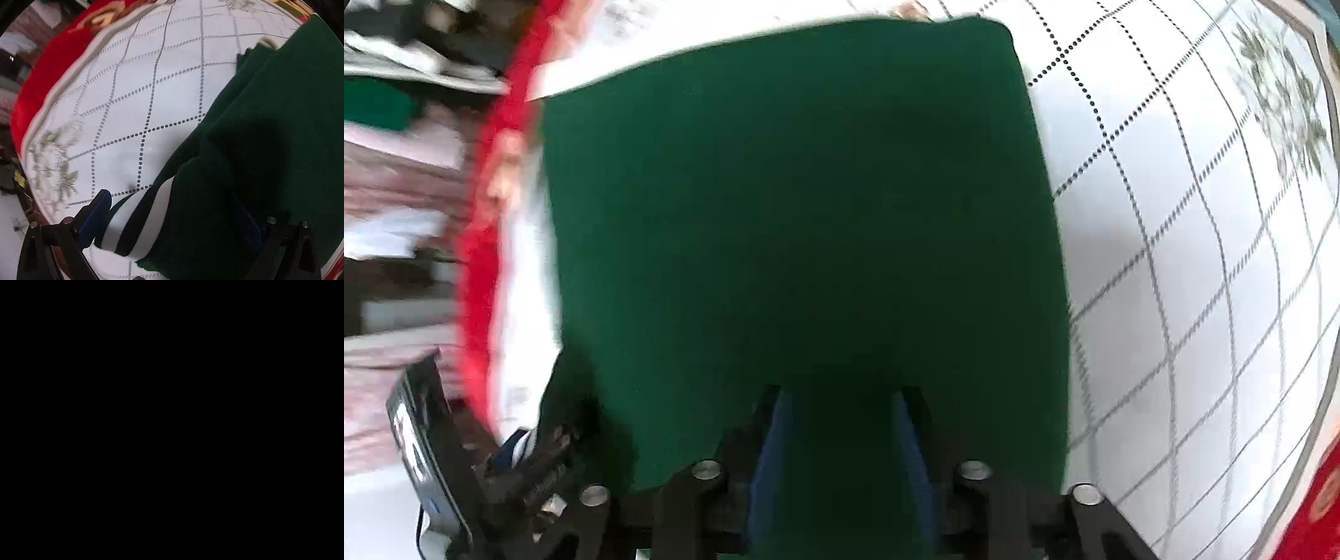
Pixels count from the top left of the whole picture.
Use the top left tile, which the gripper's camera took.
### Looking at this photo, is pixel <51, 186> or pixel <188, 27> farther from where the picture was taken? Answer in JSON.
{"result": "pixel <188, 27>"}

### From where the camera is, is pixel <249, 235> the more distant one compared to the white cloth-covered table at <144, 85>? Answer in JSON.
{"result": false}

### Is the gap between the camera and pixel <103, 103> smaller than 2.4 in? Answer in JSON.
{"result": false}

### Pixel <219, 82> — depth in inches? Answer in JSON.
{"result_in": 5.5}

